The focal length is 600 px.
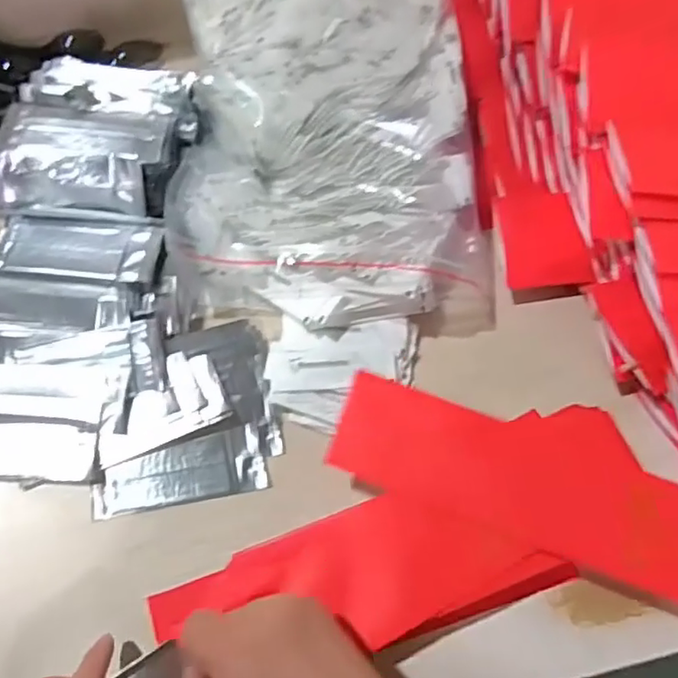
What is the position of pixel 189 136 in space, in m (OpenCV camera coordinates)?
(-0.119, -0.160, 0.462)

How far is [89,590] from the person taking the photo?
369 millimetres

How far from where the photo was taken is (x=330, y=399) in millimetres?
443

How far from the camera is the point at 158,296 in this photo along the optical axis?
44.0 centimetres

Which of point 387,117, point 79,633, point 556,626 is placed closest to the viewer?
point 79,633

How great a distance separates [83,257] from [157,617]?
25.0 centimetres

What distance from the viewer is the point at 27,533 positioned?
0.378 meters

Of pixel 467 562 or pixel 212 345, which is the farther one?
pixel 212 345

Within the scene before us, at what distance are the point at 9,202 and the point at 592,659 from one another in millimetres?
510

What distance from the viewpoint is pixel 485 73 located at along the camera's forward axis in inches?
21.61

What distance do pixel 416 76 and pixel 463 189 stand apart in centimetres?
9.7

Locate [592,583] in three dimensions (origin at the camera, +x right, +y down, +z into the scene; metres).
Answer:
(0.162, 0.160, 0.416)

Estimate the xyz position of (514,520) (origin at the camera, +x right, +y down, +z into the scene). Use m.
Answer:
(0.110, 0.117, 0.403)

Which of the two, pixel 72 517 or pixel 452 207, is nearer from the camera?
pixel 72 517

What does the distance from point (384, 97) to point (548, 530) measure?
33.6 centimetres

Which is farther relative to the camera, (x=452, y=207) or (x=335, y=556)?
(x=452, y=207)

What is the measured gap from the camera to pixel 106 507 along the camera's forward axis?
0.395 meters

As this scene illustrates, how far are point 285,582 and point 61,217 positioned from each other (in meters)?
0.308

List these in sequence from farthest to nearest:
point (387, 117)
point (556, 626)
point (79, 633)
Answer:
point (387, 117) → point (556, 626) → point (79, 633)

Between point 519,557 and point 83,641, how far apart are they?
0.920 feet

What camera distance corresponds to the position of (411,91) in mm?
488

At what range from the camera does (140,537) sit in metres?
0.390

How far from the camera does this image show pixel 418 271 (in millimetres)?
451
